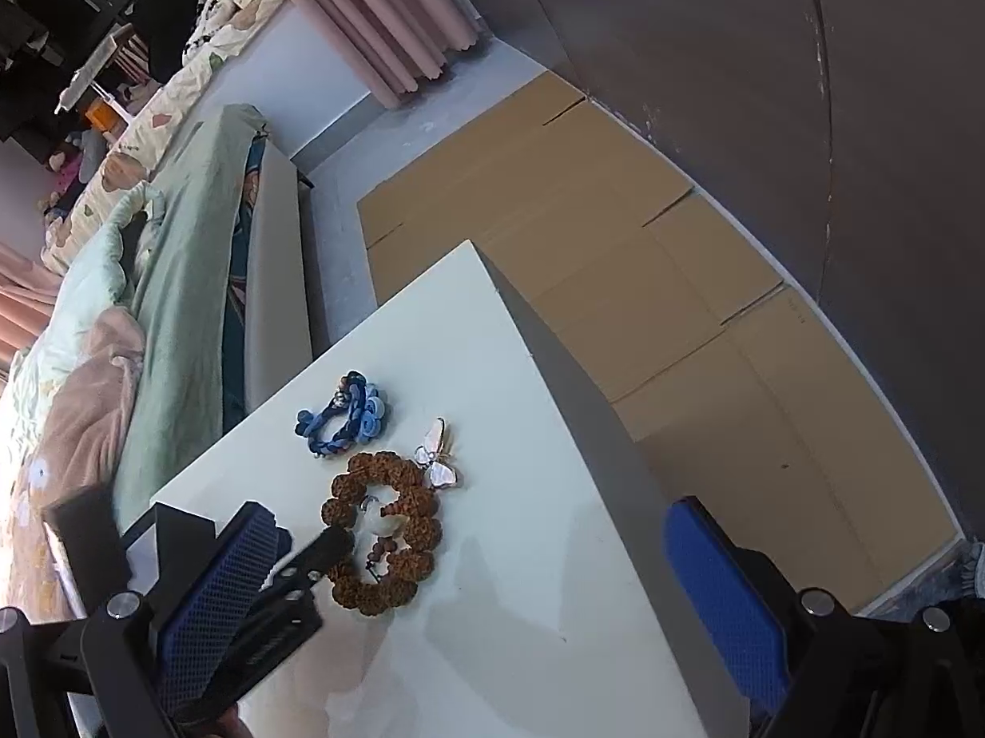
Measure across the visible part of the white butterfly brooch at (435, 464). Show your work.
Physical span: about 3.3 cm
Edge pixels: (427, 432), (441, 488)
Span in pixels = sqrt((441 - 427)^2 + (488 - 432)^2) = 58 px
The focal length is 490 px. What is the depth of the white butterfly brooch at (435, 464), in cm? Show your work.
Depth = focal length * physical span / span in pixels = 490 * 3.3 / 58 = 27.9 cm
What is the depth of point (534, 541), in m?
0.221
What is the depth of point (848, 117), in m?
0.298
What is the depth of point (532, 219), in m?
0.966
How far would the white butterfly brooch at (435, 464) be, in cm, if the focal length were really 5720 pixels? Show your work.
Depth = focal length * physical span / span in pixels = 5720 * 3.3 / 58 = 325.4 cm
